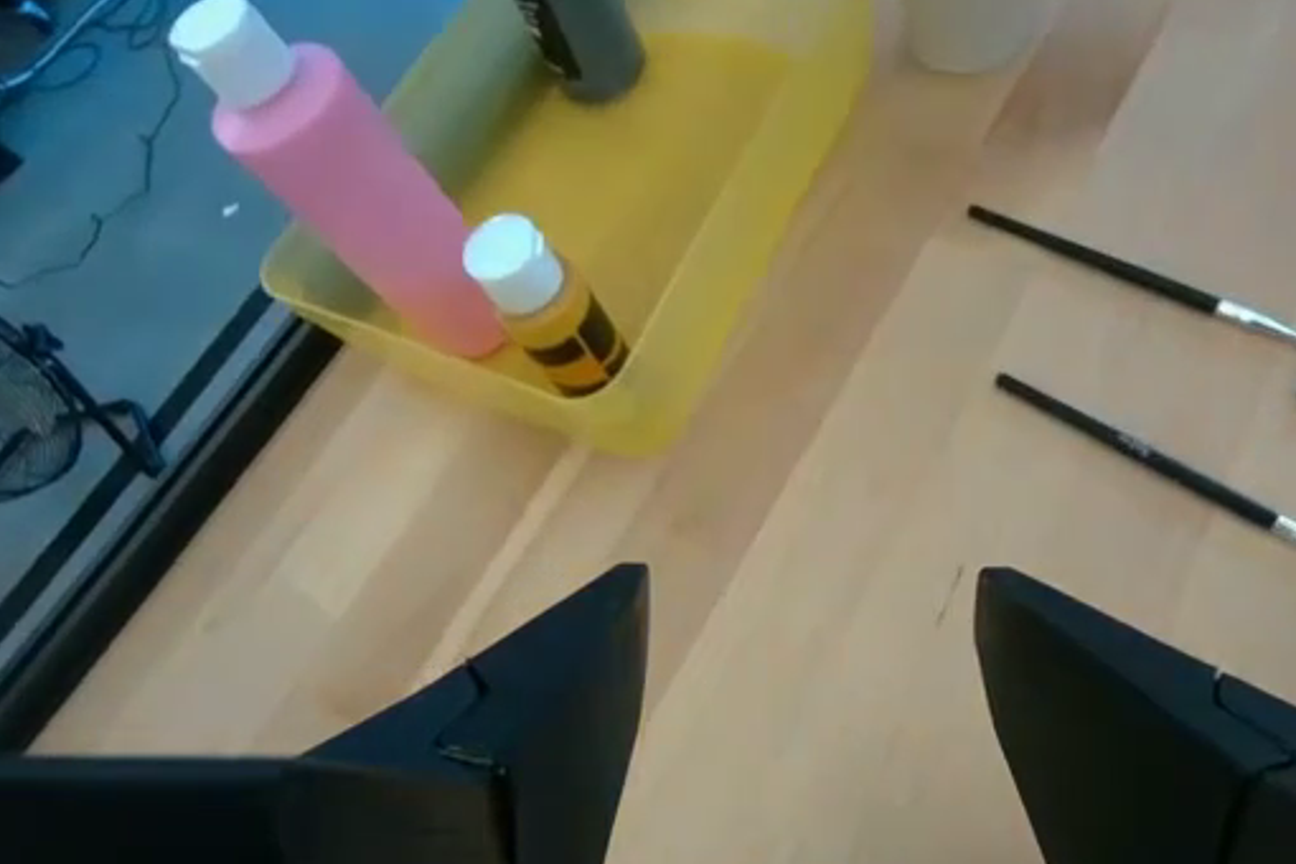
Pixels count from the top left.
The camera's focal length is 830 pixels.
If the white cap at (509, 260) were slid to the bottle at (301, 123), which way would it move in the image, down or up?
A) up
B) down
-> A)
in this photo, which way does the bottle have to slide to end up at the white cap at (509, 260): right or left?
A) left
B) right
-> B)
Compared to the bottle, does the yellow tray at (656, 179) lie to the left or the right in this wrist-camera image?
A) left
B) right
-> B)
Does moving the yellow tray at (656, 179) to where the white cap at (509, 260) is mean moving it farther from the camera or closer to the camera?
A) closer
B) farther
-> A)
Is the white cap at (509, 260) less wide than 2 centimeters?
A) Yes
B) No
-> B)
hey, quick one: if someone slid the yellow tray at (656, 179) over to the bottle, would it be getting closer to the camera or farther from it?
A) closer
B) farther
-> A)
